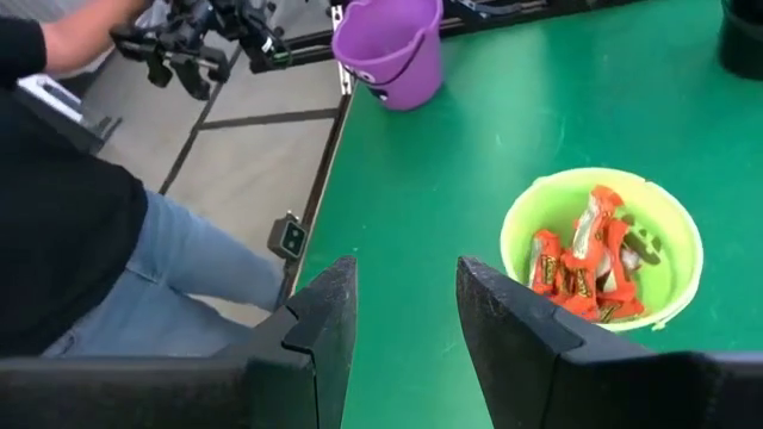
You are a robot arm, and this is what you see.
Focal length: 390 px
Depth-wise, along the approach, the lime-green bowl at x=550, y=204 lies in front of the fingers by 26.7 cm.
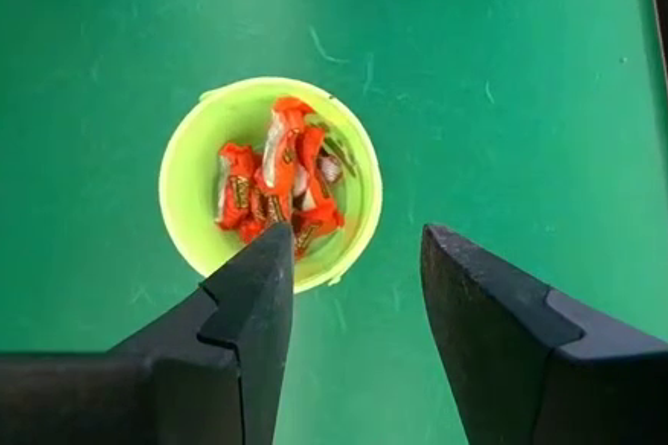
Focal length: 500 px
Depth-wise, along the approach, the lime-green bowl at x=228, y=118 lies in front of the fingers by 26.6 cm.
